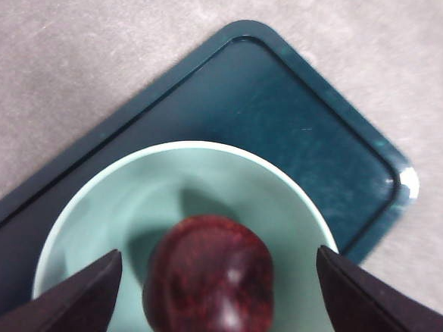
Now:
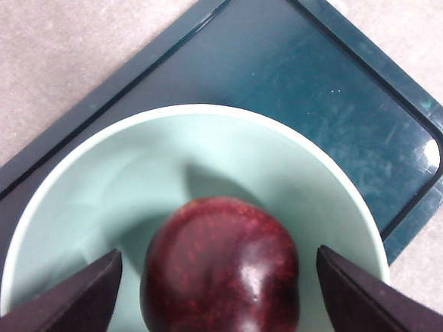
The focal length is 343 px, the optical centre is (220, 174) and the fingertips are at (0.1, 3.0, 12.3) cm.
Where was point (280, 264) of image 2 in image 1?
[259, 270]
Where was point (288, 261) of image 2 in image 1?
[265, 267]
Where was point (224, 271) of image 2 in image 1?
[214, 274]
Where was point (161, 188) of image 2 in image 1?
[162, 207]
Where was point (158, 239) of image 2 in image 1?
[161, 248]
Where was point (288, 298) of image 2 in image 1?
[264, 297]
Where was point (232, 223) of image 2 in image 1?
[222, 236]
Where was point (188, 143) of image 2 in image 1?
[185, 171]
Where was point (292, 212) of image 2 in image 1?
[270, 229]
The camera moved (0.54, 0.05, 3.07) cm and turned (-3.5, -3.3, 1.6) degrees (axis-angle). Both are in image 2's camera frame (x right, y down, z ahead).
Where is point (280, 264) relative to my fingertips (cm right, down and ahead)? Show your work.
In image 1: (259, 270)
Lens distortion: small
Corrected for the turn = (259, 270) rotated by (3.5, 3.3, -1.6) degrees = (281, 247)
Shift in y = 247 - 264 = -17 px
Pixels from centre = 247 - 174 = 73 px
Depth = (focal length * move down - pixels from centre * move ahead) / shift = (343 * 0.05 - 73 * 3.07) / (-17) = (17.15 - 224.11) / (-17) = -206.96 / (-17) = 12.2 cm
Right of the camera = (x - centre x) * depth / focal length = (280 - 220) * 12.2 / 343 = 2.1 cm
Down from the camera = (y - centre y) * depth / focal length = (264 - 174) * 12.2 / 343 = 3.2 cm
From the fingertips = (right, down, depth) - fingertips = (2.1, 3.2, 12.2) - (0.1, 3.0, 12.3) = (2.0, 0.2, -0.1) cm
Would closing now pinch that exact spot? maybe
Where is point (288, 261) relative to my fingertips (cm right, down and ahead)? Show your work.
In image 1: (265, 267)
Lens distortion: small
Corrected for the turn = (265, 267) rotated by (3.5, 3.3, -1.6) degrees = (287, 244)
Shift in y = 244 - 261 = -17 px
Pixels from centre = 244 - 174 = 70 px
Depth = (focal length * move down - pixels from centre * move ahead) / shift = (343 * 0.05 - 70 * 3.07) / (-17) = (17.15 - 214.9) / (-17) = -197.75 / (-17) = 11.6 cm
Right of the camera = (x - centre x) * depth / focal length = (288 - 220) * 11.6 / 343 = 2.3 cm
Down from the camera = (y - centre y) * depth / focal length = (261 - 174) * 11.6 / 343 = 2.9 cm
From the fingertips = (right, down, depth) - fingertips = (2.3, 2.9, 11.6) - (0.1, 3.0, 12.3) = (2.2, -0.1, -0.7) cm
Would closing now pinch that exact spot? maybe
